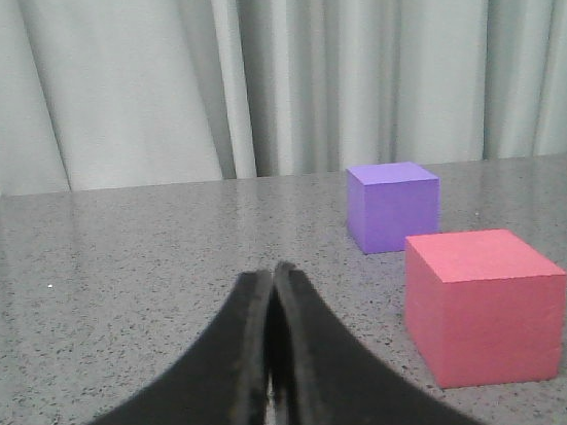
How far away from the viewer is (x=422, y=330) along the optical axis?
282 mm

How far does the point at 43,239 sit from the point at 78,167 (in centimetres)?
18.4

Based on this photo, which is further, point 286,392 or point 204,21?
point 204,21

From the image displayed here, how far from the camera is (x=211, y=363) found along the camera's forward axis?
0.240 ft

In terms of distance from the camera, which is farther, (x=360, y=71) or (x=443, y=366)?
(x=360, y=71)

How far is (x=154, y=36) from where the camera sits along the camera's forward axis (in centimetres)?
60.1

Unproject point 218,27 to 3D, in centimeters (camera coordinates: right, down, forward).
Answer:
(-7.9, -22.5, 60.3)

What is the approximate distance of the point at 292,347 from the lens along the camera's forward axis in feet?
0.27

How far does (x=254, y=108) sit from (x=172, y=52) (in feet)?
0.41

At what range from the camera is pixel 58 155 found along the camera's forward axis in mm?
641

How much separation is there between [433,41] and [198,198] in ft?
1.17

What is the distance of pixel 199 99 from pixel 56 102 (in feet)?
0.58

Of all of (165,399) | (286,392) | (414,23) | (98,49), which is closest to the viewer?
(165,399)

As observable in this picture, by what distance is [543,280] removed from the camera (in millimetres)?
243

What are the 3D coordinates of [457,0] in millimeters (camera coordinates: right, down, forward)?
(214, -261, 619)

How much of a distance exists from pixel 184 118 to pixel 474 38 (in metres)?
0.38

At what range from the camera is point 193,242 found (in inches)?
18.24

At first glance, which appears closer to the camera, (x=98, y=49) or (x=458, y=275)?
(x=458, y=275)

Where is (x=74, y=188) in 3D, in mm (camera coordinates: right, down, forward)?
(-275, -31, 660)

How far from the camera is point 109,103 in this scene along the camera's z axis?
0.63 meters

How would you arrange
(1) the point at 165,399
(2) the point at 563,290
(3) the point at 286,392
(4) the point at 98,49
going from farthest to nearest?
1. (4) the point at 98,49
2. (2) the point at 563,290
3. (3) the point at 286,392
4. (1) the point at 165,399

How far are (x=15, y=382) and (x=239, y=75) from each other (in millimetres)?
441

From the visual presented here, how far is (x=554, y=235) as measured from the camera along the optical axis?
43.6 centimetres
